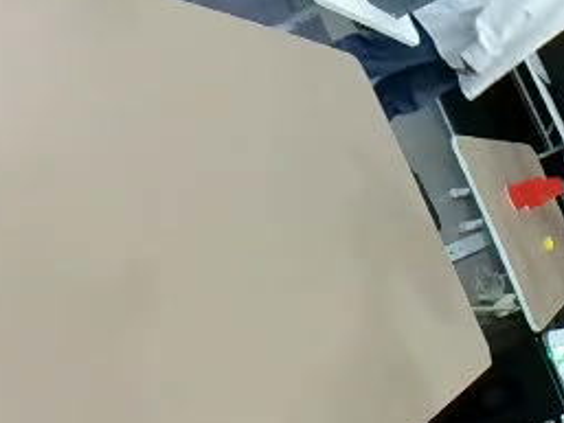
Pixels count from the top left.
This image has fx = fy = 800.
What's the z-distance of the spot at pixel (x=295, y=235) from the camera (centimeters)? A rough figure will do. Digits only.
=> 90
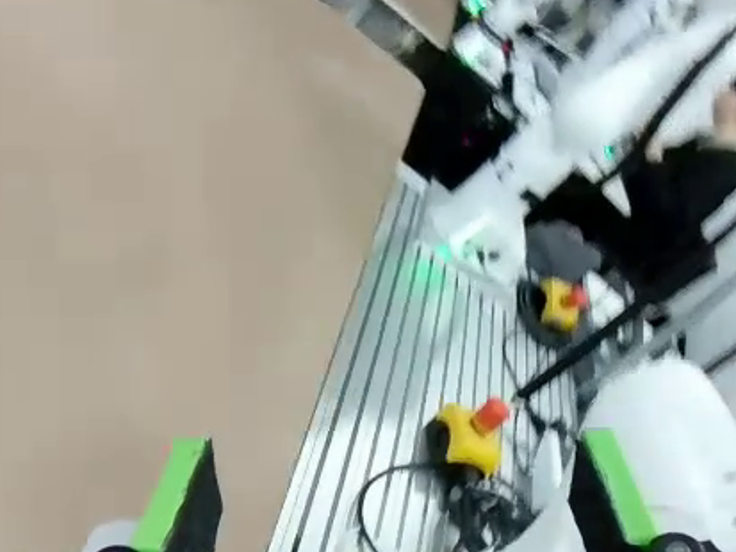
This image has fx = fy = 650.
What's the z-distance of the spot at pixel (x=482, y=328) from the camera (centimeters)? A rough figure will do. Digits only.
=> 109
